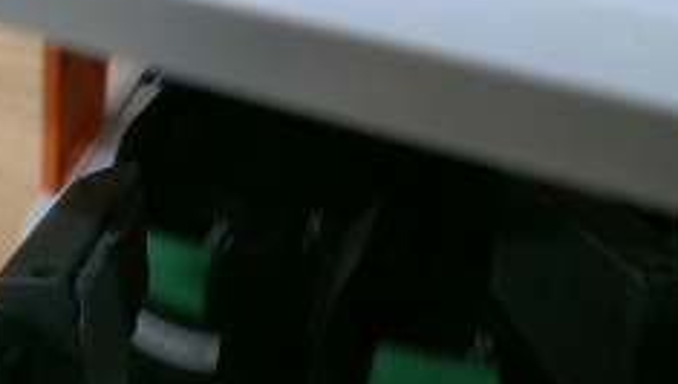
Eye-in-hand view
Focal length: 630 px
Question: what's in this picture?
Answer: A blurry close-up of black gripper jaws at the left and right, a pale slab across the top, and a dark area between them with green ribbed patches and an orange piece at the upper left.

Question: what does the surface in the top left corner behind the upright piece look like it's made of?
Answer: It looks like light wood, or something with a wood finish.

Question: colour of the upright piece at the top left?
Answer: Orange

Question: Please compute the straight-line distance between the point at pixel (292, 365) and the surface at (670, 368). In m, please.
Answer: 0.119 m

